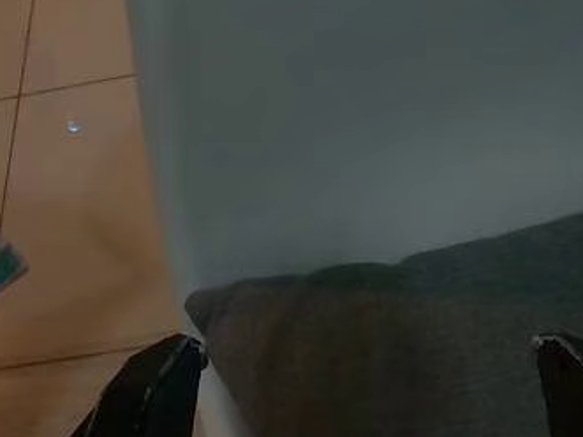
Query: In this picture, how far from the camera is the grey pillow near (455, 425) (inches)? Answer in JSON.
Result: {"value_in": 12.0}
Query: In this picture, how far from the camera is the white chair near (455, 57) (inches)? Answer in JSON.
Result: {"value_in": 16.3}
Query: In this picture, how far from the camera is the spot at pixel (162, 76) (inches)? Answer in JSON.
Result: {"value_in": 15.2}
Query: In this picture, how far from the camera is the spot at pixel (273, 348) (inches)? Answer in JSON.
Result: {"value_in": 14.5}
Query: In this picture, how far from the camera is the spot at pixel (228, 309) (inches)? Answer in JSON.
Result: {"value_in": 15.8}
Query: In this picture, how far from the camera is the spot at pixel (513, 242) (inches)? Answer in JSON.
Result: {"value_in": 15.1}
